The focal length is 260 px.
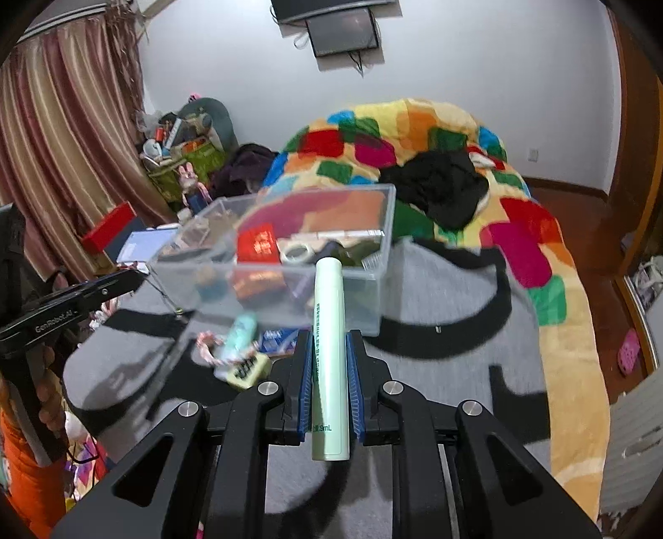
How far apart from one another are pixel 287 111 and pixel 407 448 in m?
1.901

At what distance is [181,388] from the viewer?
0.191 metres

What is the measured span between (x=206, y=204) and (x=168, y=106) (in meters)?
1.360

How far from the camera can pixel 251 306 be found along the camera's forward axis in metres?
0.233

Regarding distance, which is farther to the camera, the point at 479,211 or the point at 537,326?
the point at 479,211

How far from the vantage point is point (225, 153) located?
1651 millimetres

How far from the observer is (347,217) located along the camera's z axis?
0.321m

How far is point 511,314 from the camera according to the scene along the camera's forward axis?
0.648ft

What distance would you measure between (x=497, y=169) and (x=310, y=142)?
607 millimetres

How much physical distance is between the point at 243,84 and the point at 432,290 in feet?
6.274

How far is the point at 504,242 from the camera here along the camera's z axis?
1.391 ft

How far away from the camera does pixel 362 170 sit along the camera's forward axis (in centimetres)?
74.8

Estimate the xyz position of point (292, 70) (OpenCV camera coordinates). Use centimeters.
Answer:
(-24.3, -131.1, 131.8)

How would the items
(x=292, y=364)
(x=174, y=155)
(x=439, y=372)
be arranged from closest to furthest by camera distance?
(x=292, y=364), (x=439, y=372), (x=174, y=155)

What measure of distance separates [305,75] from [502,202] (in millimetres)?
1491

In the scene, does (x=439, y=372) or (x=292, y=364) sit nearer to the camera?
(x=292, y=364)

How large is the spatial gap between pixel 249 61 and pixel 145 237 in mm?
1392

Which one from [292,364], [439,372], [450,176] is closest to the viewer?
[292,364]

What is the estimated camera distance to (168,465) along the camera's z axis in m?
0.039

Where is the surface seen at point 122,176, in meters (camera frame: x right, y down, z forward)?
(-1.464, -0.667, 1.293)

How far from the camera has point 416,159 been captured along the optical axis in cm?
68.5

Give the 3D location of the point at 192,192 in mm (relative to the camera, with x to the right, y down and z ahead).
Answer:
(-666, -376, 1080)

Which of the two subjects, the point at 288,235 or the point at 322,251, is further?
the point at 288,235
